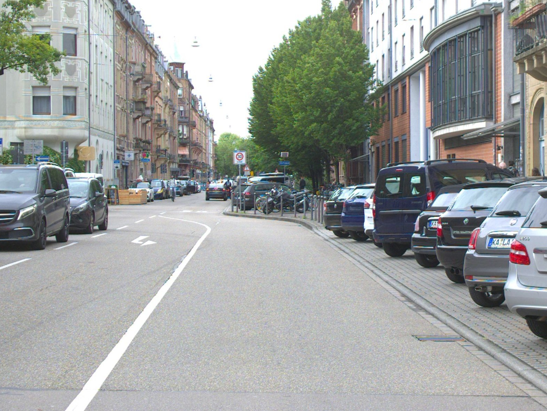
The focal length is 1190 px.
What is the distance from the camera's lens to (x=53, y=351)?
1074 centimetres

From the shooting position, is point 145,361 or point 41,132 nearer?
point 145,361

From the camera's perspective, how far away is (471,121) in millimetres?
45487

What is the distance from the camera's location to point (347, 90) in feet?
217

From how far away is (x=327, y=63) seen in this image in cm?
6697

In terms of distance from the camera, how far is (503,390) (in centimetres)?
907

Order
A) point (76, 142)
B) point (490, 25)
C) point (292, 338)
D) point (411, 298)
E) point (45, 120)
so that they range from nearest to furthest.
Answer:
point (292, 338) < point (411, 298) < point (490, 25) < point (76, 142) < point (45, 120)

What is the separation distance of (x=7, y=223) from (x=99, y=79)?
5181 cm

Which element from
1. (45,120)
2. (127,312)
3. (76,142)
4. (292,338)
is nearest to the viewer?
(292,338)

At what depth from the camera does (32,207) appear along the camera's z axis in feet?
82.3

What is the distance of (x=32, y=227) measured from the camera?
25.2 meters

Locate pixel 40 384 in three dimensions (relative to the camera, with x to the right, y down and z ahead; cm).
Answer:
(-174, 132, 891)

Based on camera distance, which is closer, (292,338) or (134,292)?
(292,338)

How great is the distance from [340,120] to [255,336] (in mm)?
56356

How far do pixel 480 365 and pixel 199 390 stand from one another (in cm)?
277

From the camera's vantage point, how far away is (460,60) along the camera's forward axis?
153 feet

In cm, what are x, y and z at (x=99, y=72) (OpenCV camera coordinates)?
(-1113, -842, 7593)

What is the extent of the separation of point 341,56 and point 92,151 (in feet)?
56.3

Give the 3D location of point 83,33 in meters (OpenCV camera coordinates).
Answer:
(-12.29, -10.97, 76.71)

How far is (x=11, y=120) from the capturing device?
73.6m

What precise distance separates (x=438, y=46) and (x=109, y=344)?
143 feet

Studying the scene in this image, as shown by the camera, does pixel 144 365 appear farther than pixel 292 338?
No

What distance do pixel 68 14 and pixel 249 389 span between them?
66.3 metres
